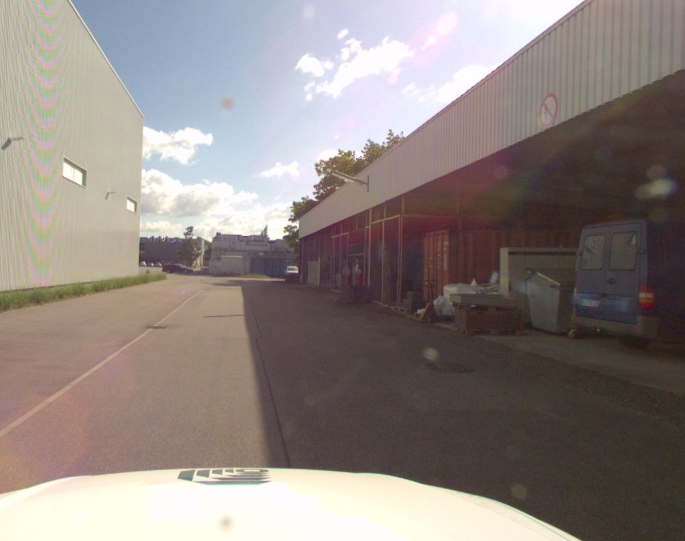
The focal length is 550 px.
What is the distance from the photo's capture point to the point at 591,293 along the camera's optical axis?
1134 centimetres

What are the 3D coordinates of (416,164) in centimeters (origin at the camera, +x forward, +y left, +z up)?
(1763, -202, 316)

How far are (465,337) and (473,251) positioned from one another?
5.37 m

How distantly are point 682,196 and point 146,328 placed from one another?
2232 cm

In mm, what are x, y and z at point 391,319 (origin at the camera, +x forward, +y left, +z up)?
(16273, -1159, -1362)

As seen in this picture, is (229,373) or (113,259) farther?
(113,259)

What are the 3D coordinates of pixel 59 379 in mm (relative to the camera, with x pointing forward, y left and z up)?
(6829, 3816, -1465)

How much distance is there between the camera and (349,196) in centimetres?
2755

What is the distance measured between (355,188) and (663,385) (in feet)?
63.8

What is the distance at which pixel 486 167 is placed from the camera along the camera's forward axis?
2184 cm

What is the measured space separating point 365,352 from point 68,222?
2227 cm

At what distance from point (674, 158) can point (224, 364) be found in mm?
16731

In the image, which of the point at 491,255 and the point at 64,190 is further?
the point at 64,190

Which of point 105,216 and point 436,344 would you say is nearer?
point 436,344

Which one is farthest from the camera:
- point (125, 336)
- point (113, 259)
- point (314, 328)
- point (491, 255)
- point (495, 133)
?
point (113, 259)

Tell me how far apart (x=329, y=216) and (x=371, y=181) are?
417 inches

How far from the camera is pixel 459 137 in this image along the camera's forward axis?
14437mm

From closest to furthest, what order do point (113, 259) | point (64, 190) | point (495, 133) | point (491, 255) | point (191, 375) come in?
point (191, 375) → point (495, 133) → point (491, 255) → point (64, 190) → point (113, 259)

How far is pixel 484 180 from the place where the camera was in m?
24.6

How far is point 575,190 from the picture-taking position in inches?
1018

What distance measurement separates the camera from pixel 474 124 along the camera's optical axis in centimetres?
1362

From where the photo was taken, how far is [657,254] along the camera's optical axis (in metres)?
10.1

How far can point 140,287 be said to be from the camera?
3150cm
